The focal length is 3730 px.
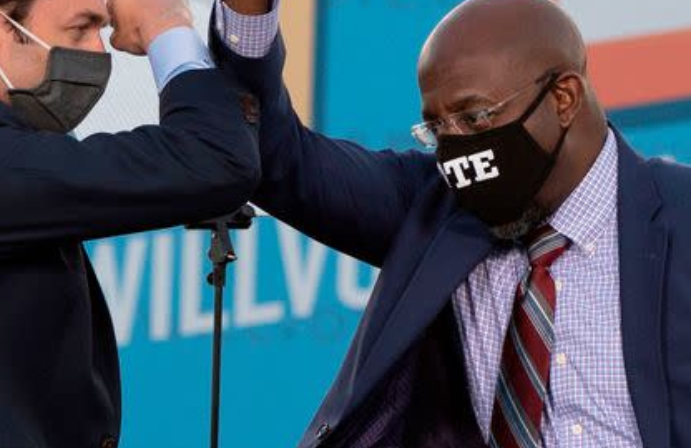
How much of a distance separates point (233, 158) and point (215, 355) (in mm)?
2437

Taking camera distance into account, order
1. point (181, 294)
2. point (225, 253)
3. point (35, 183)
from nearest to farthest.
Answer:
point (35, 183) → point (225, 253) → point (181, 294)

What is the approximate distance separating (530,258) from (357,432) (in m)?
0.43

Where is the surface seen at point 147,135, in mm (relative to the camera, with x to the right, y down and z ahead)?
(-297, -133, 5570)

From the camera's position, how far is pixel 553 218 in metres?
6.32

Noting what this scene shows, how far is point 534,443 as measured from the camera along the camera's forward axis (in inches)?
241

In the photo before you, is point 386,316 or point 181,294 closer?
point 386,316

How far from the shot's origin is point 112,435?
5.87m

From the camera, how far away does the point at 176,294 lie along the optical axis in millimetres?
10067

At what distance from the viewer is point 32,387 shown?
5.57 metres

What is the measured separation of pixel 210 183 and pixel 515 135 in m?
0.81

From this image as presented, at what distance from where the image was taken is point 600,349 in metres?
6.11

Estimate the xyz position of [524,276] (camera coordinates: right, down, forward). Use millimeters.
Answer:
(302, 89, 6314)

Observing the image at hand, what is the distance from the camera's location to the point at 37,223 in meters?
5.45

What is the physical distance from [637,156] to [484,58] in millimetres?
345

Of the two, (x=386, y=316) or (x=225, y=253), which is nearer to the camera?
(x=386, y=316)

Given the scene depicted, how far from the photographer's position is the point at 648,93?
941 centimetres

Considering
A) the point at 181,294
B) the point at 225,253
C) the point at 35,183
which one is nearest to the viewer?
the point at 35,183

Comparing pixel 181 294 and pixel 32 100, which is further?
pixel 181 294

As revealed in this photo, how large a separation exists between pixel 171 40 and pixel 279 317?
13.0ft

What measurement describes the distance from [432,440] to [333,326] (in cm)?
337

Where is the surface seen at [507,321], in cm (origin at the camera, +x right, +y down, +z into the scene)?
(27, 16, 625)

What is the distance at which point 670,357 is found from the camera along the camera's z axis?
596 cm
